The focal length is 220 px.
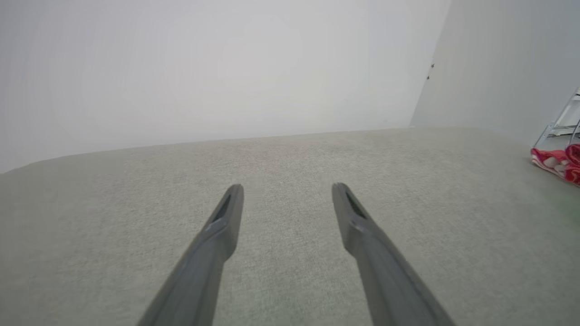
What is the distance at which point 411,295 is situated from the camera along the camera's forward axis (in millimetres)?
56

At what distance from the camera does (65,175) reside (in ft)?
1.073

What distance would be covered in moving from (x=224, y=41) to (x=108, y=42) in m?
0.236

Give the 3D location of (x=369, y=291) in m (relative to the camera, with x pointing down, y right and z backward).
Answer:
(0.042, 0.024, -0.068)

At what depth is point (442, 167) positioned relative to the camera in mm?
361

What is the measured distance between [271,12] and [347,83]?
0.288 metres

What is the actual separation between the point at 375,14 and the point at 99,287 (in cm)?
73.6

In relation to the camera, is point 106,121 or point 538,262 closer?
point 538,262

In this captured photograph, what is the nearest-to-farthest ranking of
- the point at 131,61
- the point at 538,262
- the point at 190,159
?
1. the point at 538,262
2. the point at 190,159
3. the point at 131,61

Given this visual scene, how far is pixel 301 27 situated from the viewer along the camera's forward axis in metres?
0.545

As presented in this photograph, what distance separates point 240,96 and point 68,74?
36.4 cm

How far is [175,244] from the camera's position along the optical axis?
8.64 inches

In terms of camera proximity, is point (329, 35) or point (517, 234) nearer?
point (517, 234)

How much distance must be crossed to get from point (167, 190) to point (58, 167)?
0.228 m

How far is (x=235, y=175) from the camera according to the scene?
0.321 m

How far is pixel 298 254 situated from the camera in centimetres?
21.4

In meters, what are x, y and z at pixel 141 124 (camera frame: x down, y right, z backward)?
(-0.075, -0.364, -0.545)

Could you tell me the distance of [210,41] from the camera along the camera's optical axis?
19.83 inches

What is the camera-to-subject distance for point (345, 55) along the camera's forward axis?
61.7 centimetres

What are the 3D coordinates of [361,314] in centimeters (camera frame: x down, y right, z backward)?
(12.7, 5.7, -17.6)

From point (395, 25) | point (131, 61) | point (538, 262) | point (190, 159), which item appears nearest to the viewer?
point (538, 262)

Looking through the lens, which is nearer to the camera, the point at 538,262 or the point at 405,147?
the point at 538,262

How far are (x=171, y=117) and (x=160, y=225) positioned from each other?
39.3cm
